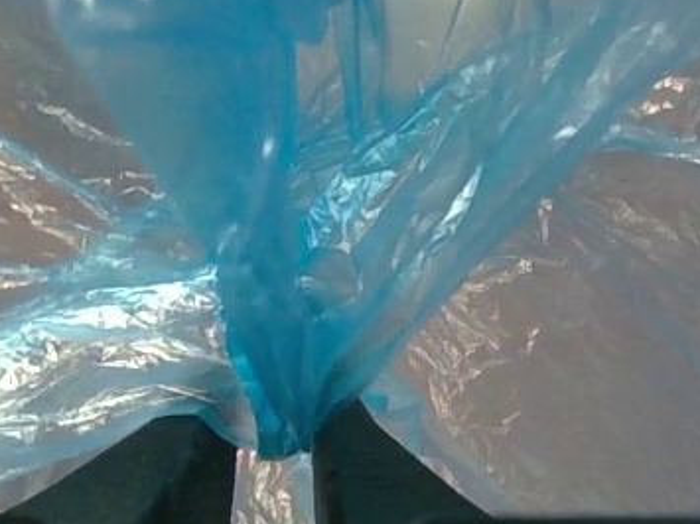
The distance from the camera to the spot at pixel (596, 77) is 21 centimetres.
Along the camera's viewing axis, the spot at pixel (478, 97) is 21 centimetres out.
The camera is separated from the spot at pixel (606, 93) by 21 centimetres.
